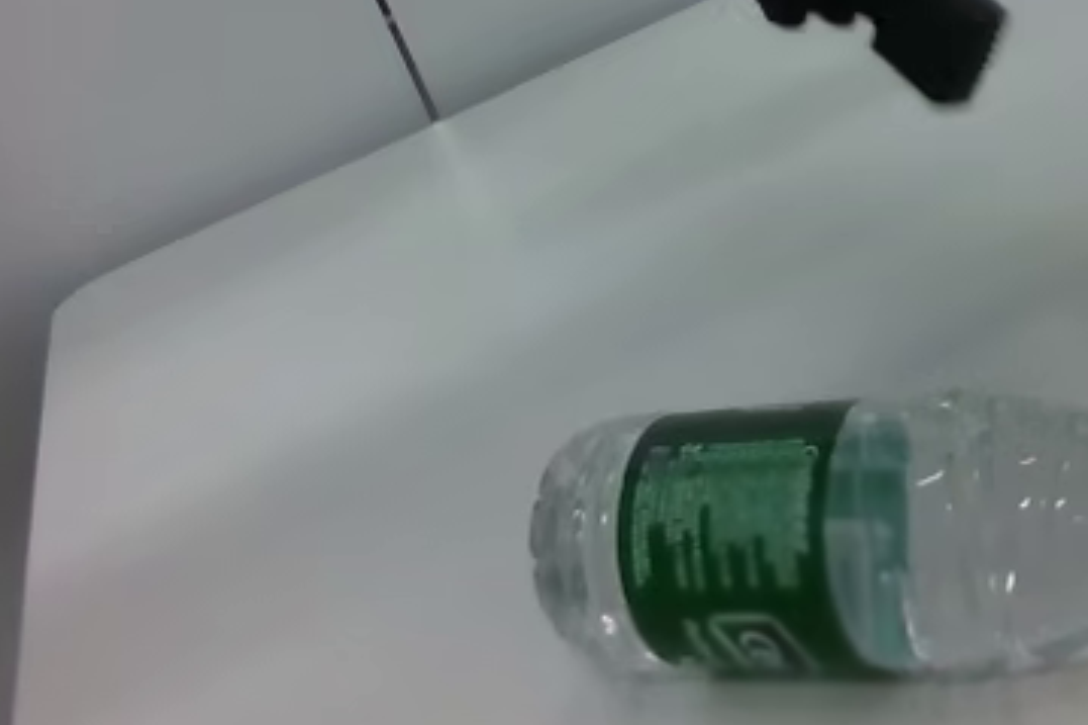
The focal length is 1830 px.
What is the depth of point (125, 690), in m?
0.537
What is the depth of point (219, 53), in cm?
88.6
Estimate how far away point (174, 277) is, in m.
0.843
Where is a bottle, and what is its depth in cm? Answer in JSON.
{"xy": [956, 535], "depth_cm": 39.8}
